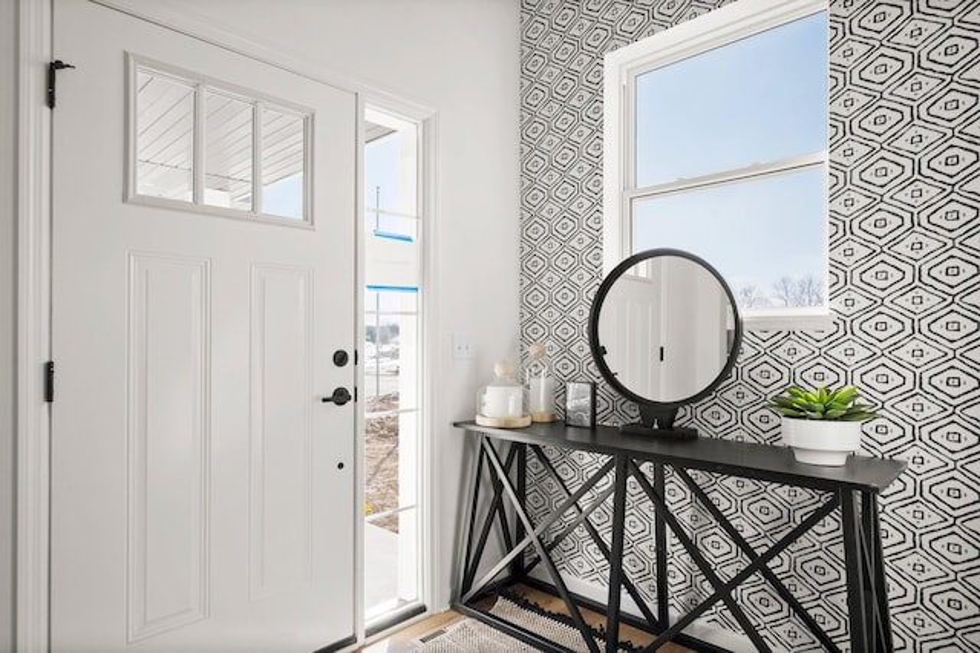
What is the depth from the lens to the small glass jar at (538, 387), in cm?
246.9
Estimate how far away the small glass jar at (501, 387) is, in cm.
233.2
